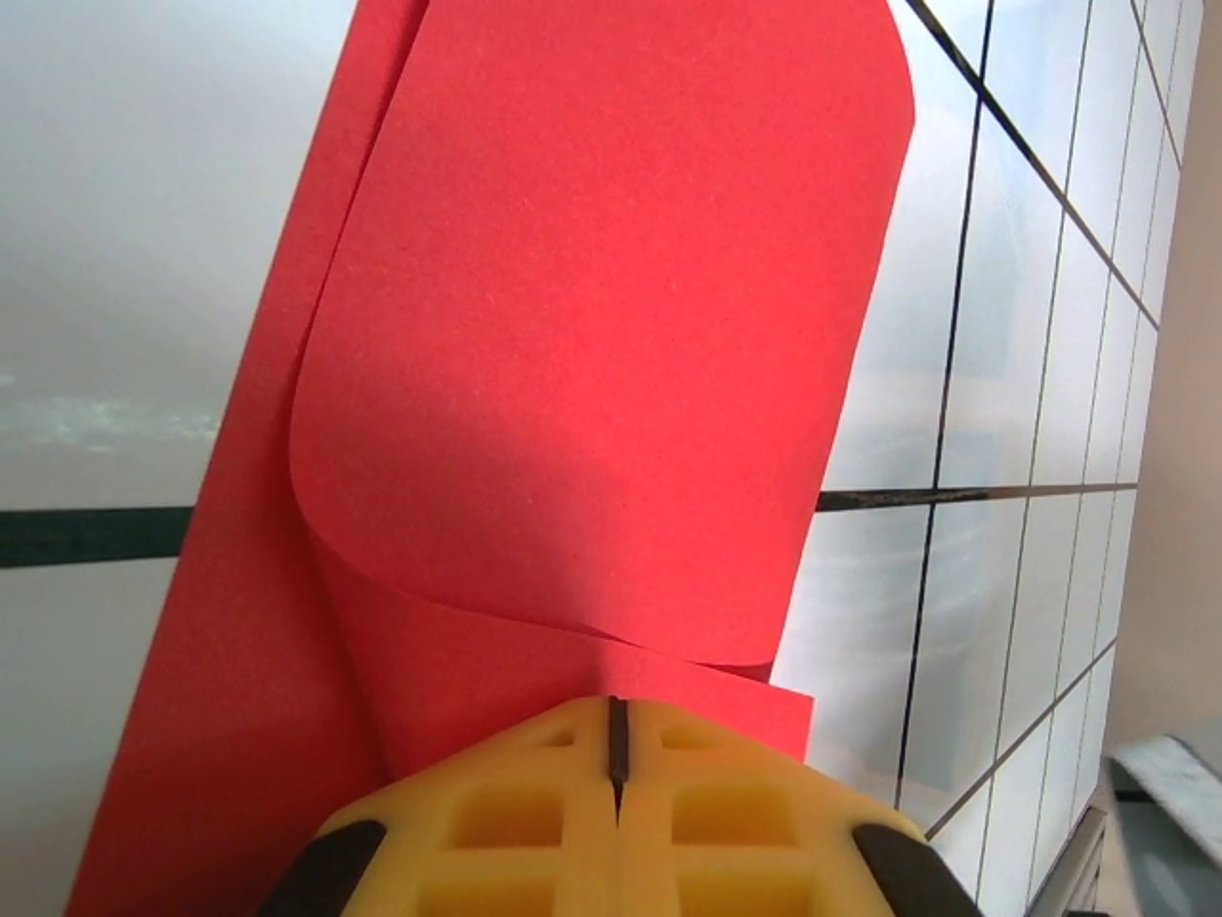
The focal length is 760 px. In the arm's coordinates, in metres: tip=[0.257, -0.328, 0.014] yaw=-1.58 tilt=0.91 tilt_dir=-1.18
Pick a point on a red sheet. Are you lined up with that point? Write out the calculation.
Red sheet: at (562, 405)
Going straight down, the gripper lands at: (588, 725)
Error right in the picture ≈ -0.005 m
Error up in the picture ≈ 0.041 m
Picture right, in the arm's axes = (cos(yaw), sin(yaw)) = (cos(-1.58), sin(-1.58)) = (-0.009, -1.000)
Picture up, in the arm's axes = (-sin(yaw), cos(yaw)) = (1.000, -0.009)
Move = error right × picture right + error up × picture up = -0.005 × (-0.009, -1.000) + 0.041 × (1.000, -0.009) = (0.041, 0.005) m
New position = tip + move = (0.257, -0.328) + (0.041, 0.005) = (0.298, -0.323) m
Length of the move = √(0.041² + 0.005²) = 0.041 m
Lined up (within 0.02 m)? 0.041 ≥ 0.02, so no
